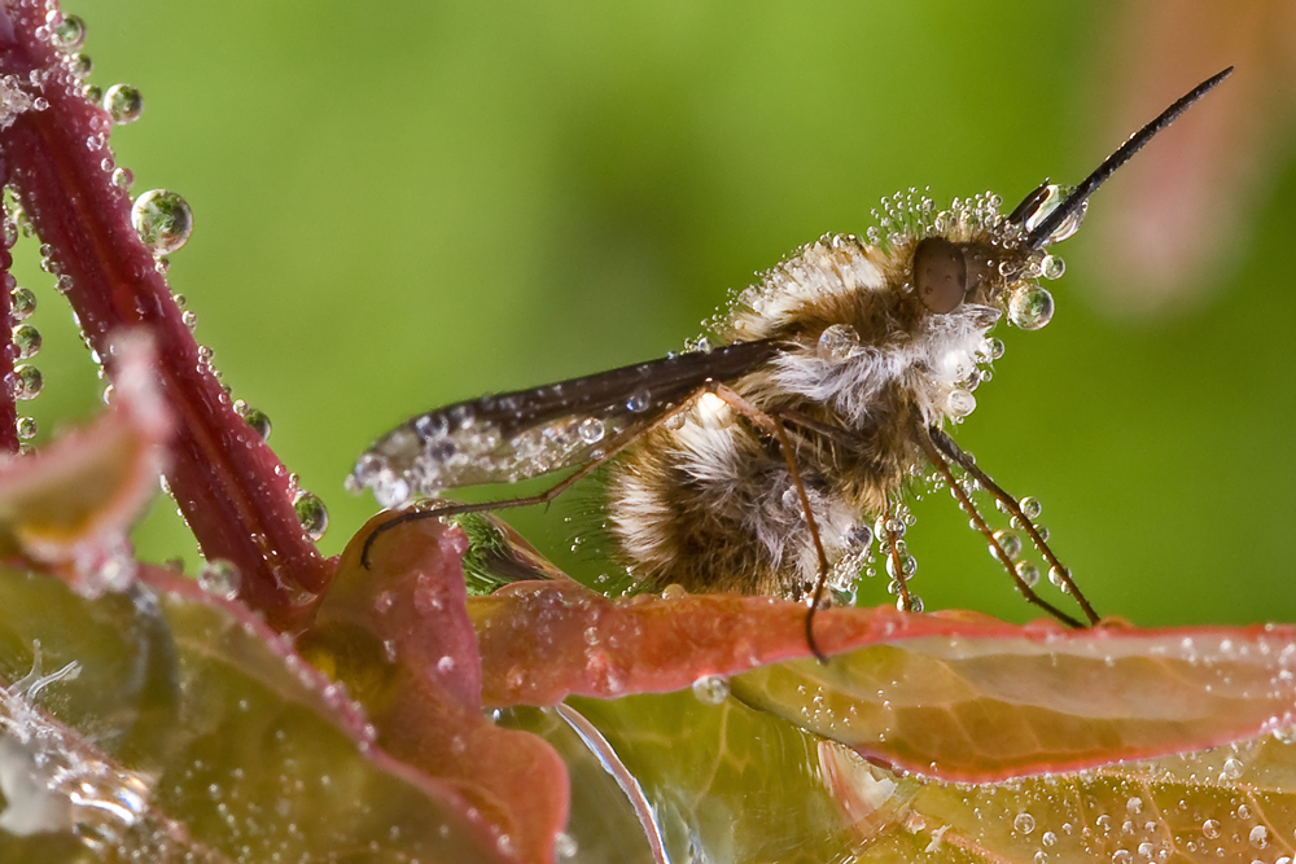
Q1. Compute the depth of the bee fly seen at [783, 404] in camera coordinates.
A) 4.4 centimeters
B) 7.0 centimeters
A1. A) 4.4 centimeters

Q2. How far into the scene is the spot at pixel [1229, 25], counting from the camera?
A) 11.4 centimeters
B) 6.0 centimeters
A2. B) 6.0 centimeters

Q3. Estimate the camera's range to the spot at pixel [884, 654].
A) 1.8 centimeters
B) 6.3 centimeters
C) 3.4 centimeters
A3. C) 3.4 centimeters

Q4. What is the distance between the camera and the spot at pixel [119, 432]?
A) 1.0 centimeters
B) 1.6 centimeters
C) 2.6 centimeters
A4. C) 2.6 centimeters

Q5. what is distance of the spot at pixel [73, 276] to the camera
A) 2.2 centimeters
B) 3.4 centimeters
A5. B) 3.4 centimeters

